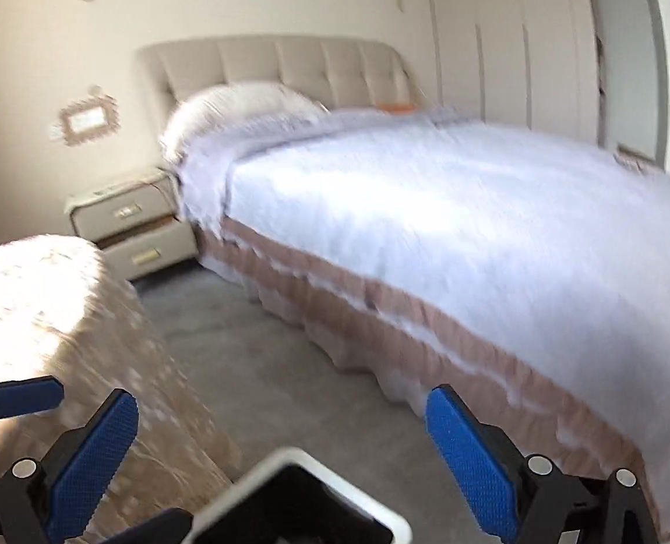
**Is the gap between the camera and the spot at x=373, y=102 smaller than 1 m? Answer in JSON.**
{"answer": false}

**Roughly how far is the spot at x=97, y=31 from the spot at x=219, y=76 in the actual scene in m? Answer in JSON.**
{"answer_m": 0.68}

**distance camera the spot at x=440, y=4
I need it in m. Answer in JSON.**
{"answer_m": 2.53}

